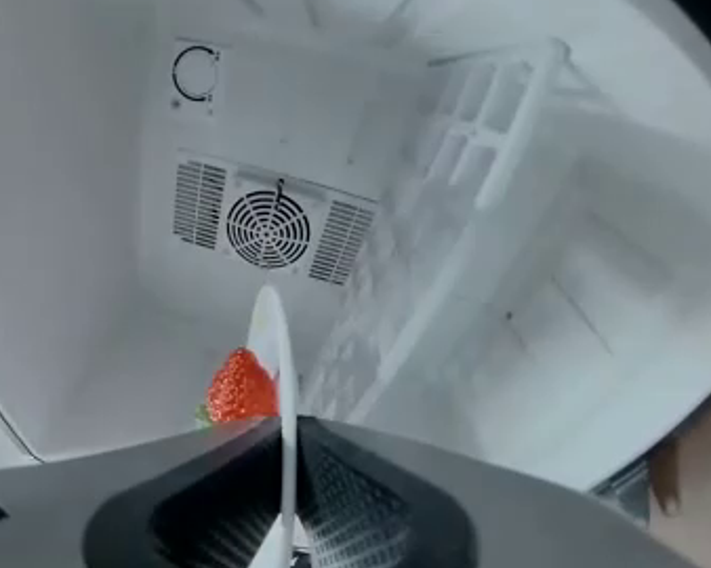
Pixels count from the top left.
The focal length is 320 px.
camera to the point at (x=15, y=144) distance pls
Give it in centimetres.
10.6 centimetres.
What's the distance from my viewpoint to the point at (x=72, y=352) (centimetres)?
22.5 centimetres.
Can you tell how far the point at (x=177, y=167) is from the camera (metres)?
0.254 metres.
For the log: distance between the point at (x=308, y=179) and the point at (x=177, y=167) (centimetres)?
12.5 centimetres.
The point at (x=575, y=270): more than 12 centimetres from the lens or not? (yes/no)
Yes.
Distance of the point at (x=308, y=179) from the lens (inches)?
10.7 inches.
